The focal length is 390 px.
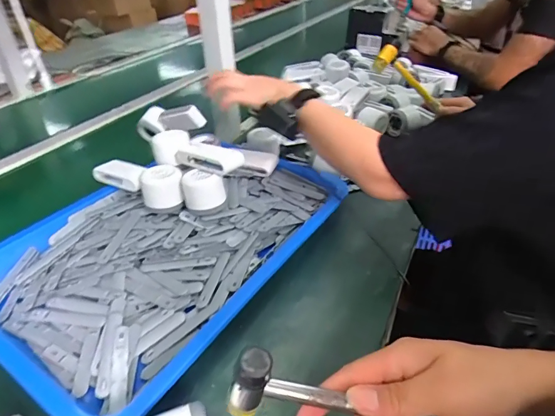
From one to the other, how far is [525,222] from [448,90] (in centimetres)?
74.7

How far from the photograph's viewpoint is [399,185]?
465 mm

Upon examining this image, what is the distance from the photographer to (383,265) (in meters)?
0.542

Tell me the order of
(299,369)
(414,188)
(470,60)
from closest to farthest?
(299,369)
(414,188)
(470,60)

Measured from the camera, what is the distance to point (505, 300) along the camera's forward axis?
508mm

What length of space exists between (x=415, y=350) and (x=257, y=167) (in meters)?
0.438

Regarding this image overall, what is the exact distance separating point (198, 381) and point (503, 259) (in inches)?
15.07

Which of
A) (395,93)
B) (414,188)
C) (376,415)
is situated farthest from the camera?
(395,93)

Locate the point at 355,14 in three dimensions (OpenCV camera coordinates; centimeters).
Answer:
(26.4, -65.3, 133.3)

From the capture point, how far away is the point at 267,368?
24.9 centimetres

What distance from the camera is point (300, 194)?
0.623 meters

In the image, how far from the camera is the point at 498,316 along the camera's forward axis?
0.334m

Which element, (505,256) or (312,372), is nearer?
(312,372)

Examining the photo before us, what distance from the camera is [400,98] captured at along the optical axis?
912 mm

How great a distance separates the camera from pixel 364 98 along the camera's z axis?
88.5cm

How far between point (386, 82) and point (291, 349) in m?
0.805

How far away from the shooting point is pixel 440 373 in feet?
0.811

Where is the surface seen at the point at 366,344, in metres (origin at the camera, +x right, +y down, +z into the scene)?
(0.104, 0.158, 0.458)

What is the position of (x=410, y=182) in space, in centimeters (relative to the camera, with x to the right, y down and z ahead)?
(15.5, -2.9, 45.9)

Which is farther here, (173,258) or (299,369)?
(173,258)

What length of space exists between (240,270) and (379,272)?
7.36 inches

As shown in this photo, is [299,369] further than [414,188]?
No

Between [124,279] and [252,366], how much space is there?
30.4cm
